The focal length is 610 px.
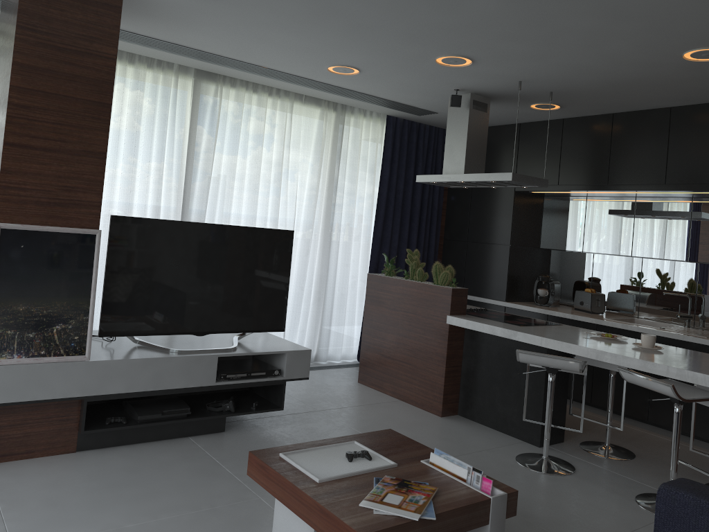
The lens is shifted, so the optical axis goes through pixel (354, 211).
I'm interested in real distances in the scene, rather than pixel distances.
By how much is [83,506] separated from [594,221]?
4897 mm

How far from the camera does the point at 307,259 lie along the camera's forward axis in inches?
230

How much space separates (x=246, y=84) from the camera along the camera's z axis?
5.49 meters

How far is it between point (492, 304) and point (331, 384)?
194 centimetres

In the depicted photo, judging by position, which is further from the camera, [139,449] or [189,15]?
[189,15]

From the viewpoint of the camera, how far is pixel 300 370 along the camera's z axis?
4.07 meters

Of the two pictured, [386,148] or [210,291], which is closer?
[210,291]

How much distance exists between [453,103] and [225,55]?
72.6 inches

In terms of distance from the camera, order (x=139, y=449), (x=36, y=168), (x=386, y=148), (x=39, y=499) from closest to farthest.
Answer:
(x=39, y=499) < (x=36, y=168) < (x=139, y=449) < (x=386, y=148)

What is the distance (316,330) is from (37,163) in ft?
11.1

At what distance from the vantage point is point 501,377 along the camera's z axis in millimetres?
4367

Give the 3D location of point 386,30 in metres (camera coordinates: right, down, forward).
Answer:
(0.19, -1.10, 3.70)

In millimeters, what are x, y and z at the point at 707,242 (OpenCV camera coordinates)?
(2926, 254, 5062)

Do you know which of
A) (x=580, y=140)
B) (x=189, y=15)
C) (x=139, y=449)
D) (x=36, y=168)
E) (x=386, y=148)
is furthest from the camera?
(x=386, y=148)

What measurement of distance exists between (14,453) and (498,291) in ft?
14.5

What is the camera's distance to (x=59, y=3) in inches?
125

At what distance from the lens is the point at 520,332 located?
13.2 feet

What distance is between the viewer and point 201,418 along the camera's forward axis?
366cm

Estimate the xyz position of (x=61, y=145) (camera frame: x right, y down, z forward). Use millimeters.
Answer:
(-1537, -348, 3212)

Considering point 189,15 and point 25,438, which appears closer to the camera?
point 25,438

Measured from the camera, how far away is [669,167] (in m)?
4.90

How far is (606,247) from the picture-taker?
578cm

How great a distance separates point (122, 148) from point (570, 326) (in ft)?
12.3
